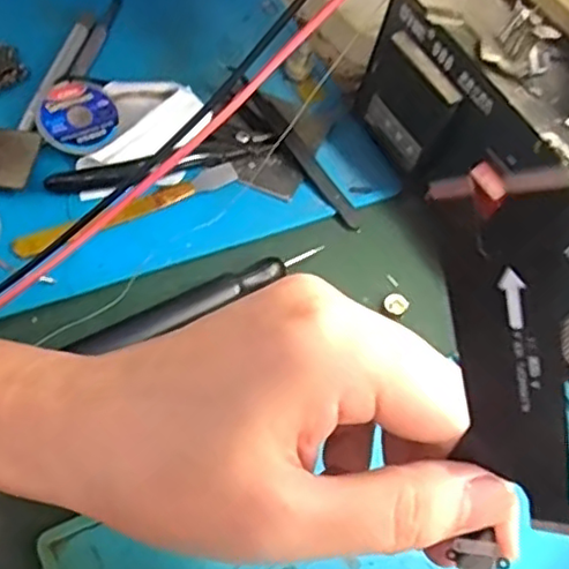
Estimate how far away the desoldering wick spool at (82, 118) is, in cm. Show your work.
Opposite edges: (35, 118), (118, 118)
Physical size ≈ 4.4 cm
Size in pixels = 118 - 35 = 83 px
Focal length ≈ 680 px
Depth = focal length · physical size / size in pixels = 680 · 4.4 / 83 = 36.0 cm
